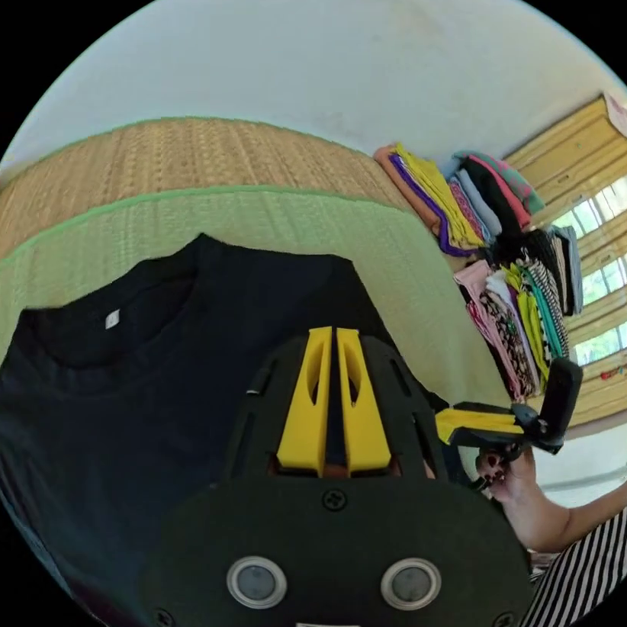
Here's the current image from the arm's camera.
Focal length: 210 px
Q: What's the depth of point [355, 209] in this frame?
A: The distance from the camera to point [355, 209] is 46 cm.
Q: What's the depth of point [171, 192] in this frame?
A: The distance from the camera to point [171, 192] is 26 cm.
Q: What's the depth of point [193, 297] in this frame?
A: The distance from the camera to point [193, 297] is 21 cm.
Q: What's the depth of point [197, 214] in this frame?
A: The distance from the camera to point [197, 214] is 27 cm.
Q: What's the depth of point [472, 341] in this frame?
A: The distance from the camera to point [472, 341] is 50 cm.
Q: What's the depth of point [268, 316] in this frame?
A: The distance from the camera to point [268, 316] is 25 cm.
